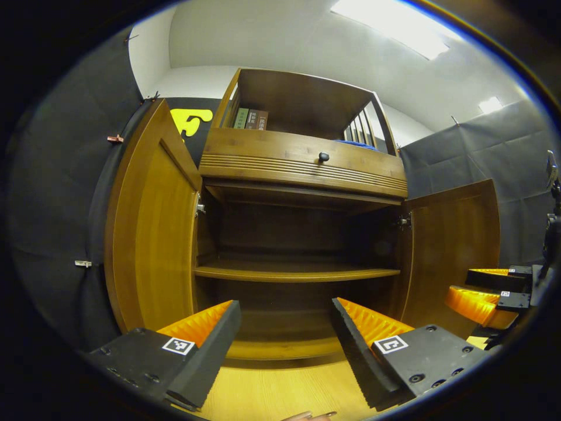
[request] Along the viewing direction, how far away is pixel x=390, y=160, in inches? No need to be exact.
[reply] 19
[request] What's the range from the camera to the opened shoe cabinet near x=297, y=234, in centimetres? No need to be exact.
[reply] 75
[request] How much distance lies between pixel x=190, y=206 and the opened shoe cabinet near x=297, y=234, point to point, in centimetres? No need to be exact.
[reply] 50
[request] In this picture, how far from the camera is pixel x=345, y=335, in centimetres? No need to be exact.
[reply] 9
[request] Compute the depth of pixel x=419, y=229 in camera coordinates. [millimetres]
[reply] 392
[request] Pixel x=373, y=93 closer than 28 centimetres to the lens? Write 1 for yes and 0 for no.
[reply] 0
